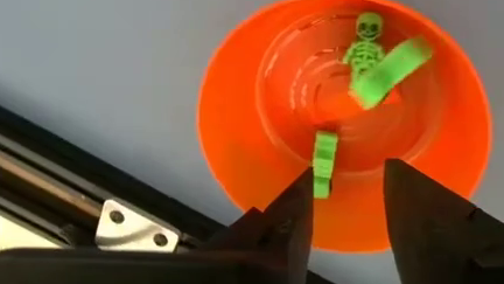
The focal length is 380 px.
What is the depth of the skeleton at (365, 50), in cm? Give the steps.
Real span ~ 2.9 cm
Edges: (356, 77), (378, 14)
Apparent span = sqrt((378 - 356)**2 + (77 - 14)**2) = 67 px
Depth = focal length * real span / apparent span = 380 * 2.9 / 67 = 16.4 cm
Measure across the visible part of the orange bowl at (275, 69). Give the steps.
Real span ~ 11.7 cm
Edges: (225, 191), (457, 44)
Apparent span = sqrt((457 - 225)**2 + (191 - 44)**2) = 275 px
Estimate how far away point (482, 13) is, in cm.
17.0
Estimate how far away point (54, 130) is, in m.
0.246
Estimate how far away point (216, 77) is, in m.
0.164
